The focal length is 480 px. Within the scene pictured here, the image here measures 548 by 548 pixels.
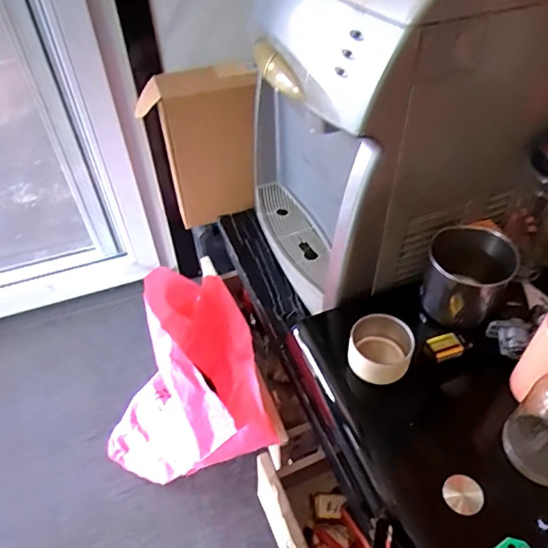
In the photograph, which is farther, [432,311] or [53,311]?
[53,311]

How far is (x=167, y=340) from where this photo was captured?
2.005ft

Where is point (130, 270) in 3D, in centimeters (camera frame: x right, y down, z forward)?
(-35.2, -0.9, 116.5)

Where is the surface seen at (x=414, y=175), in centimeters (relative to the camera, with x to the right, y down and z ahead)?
(14.5, -10.2, 49.3)

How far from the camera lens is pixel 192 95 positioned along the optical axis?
0.782m

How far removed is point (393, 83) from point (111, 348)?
2.998 feet

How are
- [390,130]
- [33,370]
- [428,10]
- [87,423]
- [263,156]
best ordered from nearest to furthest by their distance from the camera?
[428,10] < [390,130] < [263,156] < [87,423] < [33,370]

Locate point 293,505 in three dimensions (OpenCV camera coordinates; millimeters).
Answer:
(29, 336, 692)

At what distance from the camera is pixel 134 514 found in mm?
834

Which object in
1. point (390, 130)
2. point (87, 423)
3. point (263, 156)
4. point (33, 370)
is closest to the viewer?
point (390, 130)

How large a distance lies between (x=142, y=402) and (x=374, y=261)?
1.757ft

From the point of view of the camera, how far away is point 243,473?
2.855ft

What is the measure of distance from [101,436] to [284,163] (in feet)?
2.022

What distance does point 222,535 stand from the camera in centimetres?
79.0

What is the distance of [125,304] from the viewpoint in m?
1.179

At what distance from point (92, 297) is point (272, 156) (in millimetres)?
679

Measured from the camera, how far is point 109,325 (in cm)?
116.0

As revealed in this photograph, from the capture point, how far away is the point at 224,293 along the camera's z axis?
71.3 centimetres

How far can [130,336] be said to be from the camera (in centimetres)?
111.1

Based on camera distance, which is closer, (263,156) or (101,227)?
(263,156)

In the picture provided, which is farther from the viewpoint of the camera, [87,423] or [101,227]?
[101,227]

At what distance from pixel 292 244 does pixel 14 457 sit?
0.705 metres

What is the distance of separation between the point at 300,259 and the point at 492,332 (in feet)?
0.865
